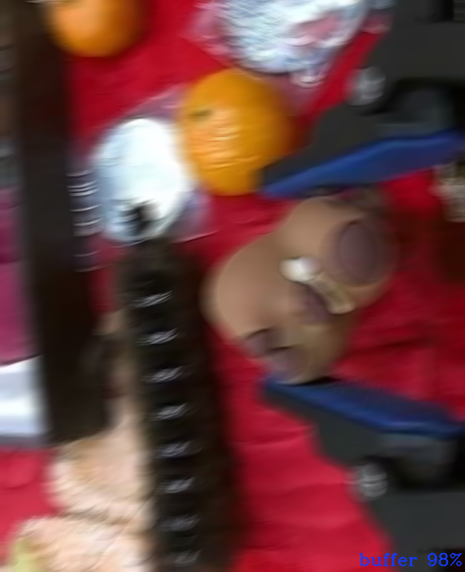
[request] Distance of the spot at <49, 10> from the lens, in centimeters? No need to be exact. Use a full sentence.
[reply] The depth of the spot at <49, 10> is 21 cm.
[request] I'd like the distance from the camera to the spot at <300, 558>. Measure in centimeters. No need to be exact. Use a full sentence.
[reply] From where the picture was taken, the spot at <300, 558> is about 15 cm away.
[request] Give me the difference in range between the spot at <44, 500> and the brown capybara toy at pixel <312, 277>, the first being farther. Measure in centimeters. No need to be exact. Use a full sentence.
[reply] The depth of the spot at <44, 500> exceeds that of the brown capybara toy at pixel <312, 277> by 12 cm.
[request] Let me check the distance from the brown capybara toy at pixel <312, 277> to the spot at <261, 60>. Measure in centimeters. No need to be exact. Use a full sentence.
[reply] The brown capybara toy at pixel <312, 277> and the spot at <261, 60> are 9 cm apart.
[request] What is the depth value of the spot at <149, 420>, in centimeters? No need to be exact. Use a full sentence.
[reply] The distance between the camera and the spot at <149, 420> comes out to 16 cm.
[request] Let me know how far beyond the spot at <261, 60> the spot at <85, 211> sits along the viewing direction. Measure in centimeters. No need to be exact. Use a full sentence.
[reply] The spot at <85, 211> sits deeper in the scene than the spot at <261, 60>, by 5 cm.
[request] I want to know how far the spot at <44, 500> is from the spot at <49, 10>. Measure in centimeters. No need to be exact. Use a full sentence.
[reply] The segment joining the spot at <44, 500> and the spot at <49, 10> has a length of 25 cm.
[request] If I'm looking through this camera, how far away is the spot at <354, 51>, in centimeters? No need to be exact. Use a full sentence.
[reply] The estimated depth of the spot at <354, 51> from the camera is 14 cm.
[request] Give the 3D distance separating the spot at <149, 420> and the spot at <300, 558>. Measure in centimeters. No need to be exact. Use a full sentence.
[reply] The spot at <149, 420> and the spot at <300, 558> are 7 cm apart.
